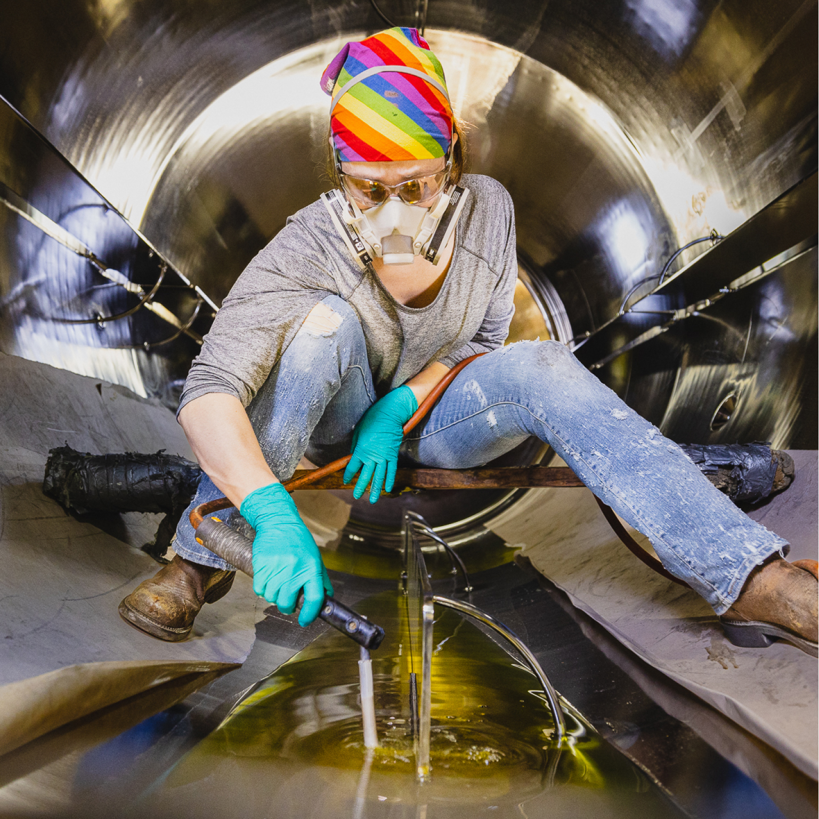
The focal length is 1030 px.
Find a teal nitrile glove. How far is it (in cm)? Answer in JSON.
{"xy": [285, 554], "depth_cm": 123.0}
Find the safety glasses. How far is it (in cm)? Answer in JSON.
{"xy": [400, 190], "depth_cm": 140.1}
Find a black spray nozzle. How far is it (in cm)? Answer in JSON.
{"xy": [244, 564], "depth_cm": 125.1}
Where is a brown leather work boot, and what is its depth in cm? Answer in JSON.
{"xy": [175, 599], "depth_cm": 143.6}
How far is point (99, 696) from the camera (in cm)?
127.2
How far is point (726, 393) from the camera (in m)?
2.036
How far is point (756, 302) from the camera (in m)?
1.917
